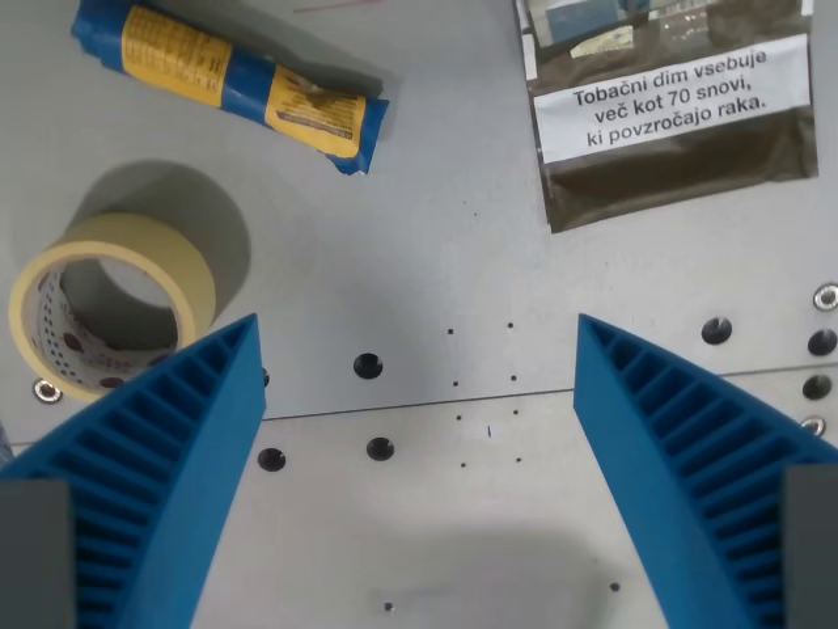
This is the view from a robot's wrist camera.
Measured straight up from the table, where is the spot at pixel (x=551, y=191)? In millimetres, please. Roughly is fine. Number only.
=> 0
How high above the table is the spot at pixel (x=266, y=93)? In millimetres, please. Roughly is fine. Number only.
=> 32
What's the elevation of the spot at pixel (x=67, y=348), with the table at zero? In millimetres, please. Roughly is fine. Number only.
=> 29
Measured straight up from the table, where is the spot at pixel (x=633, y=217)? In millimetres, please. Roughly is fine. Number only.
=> 0
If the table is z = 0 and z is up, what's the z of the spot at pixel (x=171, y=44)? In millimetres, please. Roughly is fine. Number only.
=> 33
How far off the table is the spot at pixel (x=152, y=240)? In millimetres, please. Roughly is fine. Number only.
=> 27
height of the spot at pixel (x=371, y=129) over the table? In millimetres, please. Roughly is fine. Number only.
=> 23
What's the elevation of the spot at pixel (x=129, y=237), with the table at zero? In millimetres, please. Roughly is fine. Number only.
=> 36
